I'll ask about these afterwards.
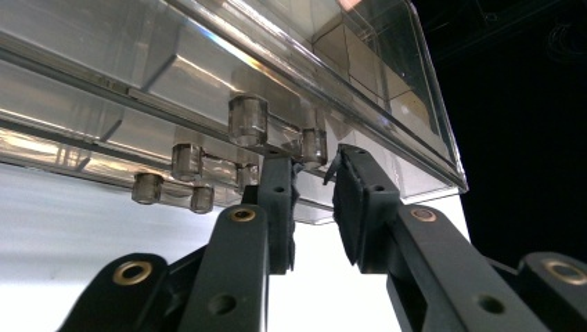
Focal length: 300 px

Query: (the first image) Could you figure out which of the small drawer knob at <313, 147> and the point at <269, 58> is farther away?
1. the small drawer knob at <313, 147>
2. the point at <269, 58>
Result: 1. the small drawer knob at <313, 147>
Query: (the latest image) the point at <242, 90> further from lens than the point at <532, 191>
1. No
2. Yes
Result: 1. No
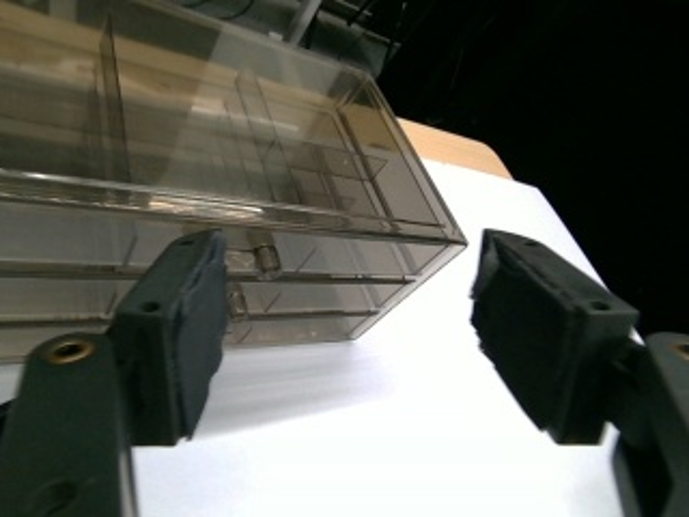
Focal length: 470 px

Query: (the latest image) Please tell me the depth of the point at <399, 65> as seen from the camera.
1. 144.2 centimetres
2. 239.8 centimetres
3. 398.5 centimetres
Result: 1. 144.2 centimetres
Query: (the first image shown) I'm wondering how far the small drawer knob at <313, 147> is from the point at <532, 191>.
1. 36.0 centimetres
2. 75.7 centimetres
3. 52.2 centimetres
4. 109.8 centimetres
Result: 4. 109.8 centimetres
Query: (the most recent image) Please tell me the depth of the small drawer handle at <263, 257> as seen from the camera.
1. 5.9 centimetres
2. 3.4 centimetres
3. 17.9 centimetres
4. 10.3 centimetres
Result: 3. 17.9 centimetres
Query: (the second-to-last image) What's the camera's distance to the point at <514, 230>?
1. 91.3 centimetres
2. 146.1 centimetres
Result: 1. 91.3 centimetres
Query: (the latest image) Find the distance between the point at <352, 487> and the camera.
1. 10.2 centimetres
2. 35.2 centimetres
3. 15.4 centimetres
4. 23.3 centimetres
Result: 4. 23.3 centimetres
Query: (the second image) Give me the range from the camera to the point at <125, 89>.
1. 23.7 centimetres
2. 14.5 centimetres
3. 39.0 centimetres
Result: 1. 23.7 centimetres
